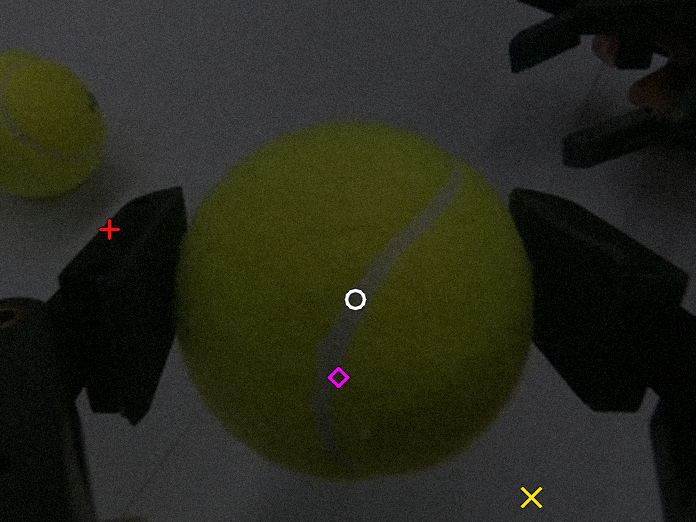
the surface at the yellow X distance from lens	200 mm
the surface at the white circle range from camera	74 mm
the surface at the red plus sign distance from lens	86 mm
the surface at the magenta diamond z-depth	75 mm
